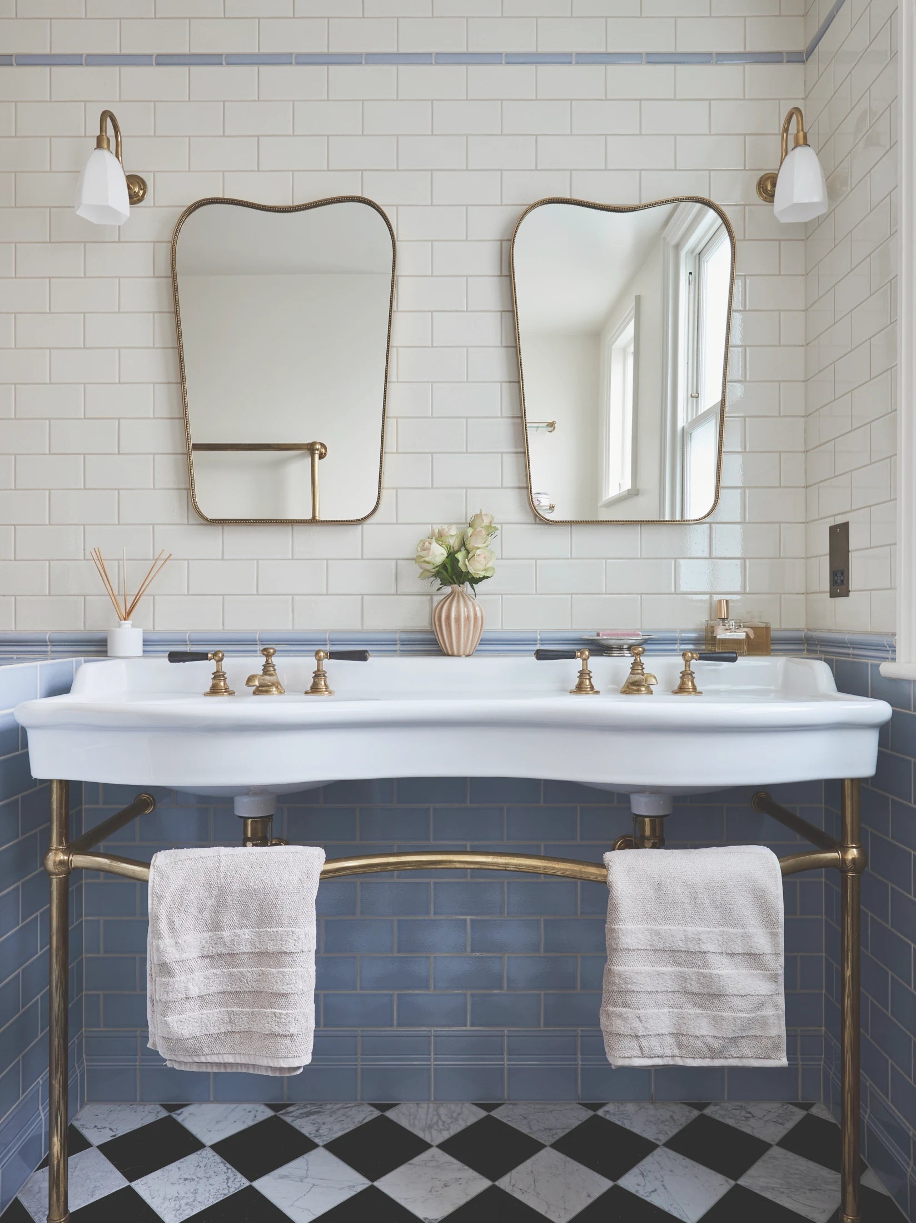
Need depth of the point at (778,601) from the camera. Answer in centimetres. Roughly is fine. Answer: The depth is 220 cm.
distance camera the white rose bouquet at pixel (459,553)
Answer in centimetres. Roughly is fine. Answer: Estimated at 210 cm.
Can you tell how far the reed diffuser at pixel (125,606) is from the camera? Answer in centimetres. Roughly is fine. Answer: Its depth is about 218 cm.
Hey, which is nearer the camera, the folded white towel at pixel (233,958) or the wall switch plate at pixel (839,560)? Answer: It looks like the folded white towel is nearer.
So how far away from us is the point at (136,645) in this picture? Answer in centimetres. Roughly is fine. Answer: The depth is 213 cm.
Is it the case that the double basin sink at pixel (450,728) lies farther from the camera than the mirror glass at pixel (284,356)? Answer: No.
